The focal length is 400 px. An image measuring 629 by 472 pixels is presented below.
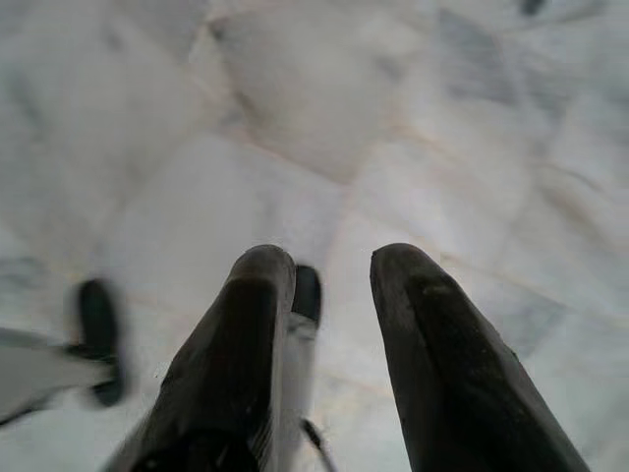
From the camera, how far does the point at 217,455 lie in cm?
6.5

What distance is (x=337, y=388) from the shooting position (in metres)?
0.629

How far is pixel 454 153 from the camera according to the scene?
63.9cm

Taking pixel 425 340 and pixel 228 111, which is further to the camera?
pixel 228 111

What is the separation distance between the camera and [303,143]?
2.061 feet

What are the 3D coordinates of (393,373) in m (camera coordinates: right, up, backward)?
(0.016, -0.028, -0.077)

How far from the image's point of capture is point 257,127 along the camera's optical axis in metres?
0.625

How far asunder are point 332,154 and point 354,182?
0.055 meters

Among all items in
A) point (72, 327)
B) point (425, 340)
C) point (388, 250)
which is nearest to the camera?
point (425, 340)

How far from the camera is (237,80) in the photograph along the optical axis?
24.60 inches

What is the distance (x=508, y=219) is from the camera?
64.4cm

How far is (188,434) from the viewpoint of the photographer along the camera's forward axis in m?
0.066

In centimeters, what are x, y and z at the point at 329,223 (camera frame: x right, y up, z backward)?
(2.6, 1.2, -63.1)

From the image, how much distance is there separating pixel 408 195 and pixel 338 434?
0.396 m

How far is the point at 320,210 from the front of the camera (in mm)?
630

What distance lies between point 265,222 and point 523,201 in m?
0.420

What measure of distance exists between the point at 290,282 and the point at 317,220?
20.56 inches

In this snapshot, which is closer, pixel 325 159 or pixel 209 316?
pixel 209 316

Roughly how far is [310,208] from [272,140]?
12.3 cm

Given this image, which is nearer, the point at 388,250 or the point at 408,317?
the point at 408,317

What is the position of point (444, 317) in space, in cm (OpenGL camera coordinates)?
(2.1, -1.4, -6.4)

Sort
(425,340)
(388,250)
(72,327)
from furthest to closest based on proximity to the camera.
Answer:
(72,327) > (388,250) > (425,340)

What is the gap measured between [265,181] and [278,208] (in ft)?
0.156
